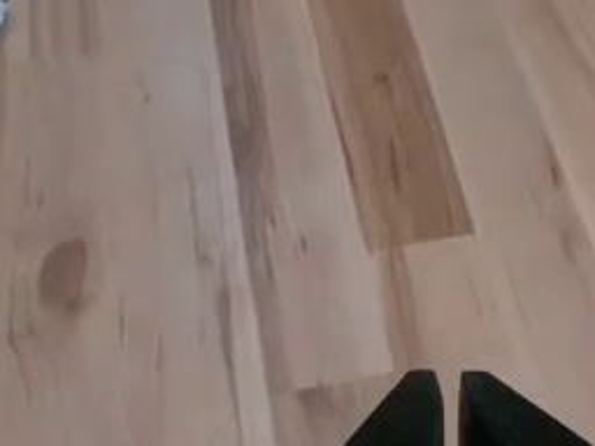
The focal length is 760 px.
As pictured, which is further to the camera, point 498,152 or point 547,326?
point 498,152

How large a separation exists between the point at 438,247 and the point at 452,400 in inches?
2.58

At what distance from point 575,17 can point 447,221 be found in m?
0.134

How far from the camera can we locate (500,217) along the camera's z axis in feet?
0.947

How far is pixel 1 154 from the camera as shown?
0.310m

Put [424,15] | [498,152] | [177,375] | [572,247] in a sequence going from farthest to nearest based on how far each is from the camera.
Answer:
[424,15]
[498,152]
[572,247]
[177,375]

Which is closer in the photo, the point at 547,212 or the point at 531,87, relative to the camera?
the point at 547,212

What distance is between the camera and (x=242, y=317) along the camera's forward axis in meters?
0.269

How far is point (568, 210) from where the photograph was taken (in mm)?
290

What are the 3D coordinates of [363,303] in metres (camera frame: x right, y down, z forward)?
(0.024, 0.029, 0.271)

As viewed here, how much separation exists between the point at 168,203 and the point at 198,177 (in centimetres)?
1.6

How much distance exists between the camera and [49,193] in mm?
299

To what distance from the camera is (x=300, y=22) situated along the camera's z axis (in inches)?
13.66

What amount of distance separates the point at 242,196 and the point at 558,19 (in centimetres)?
17.4

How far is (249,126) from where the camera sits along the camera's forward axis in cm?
31.5

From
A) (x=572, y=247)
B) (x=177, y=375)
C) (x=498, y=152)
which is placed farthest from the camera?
(x=498, y=152)

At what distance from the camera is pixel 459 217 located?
0.949ft

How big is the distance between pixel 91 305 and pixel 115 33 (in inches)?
5.21

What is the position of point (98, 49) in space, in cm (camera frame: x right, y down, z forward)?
(-8.4, -7.4, 33.9)

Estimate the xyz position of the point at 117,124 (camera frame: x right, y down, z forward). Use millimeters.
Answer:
(-72, -39, 317)

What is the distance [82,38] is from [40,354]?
0.148m

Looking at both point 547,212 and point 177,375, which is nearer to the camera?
point 177,375

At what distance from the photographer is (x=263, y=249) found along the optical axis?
284mm
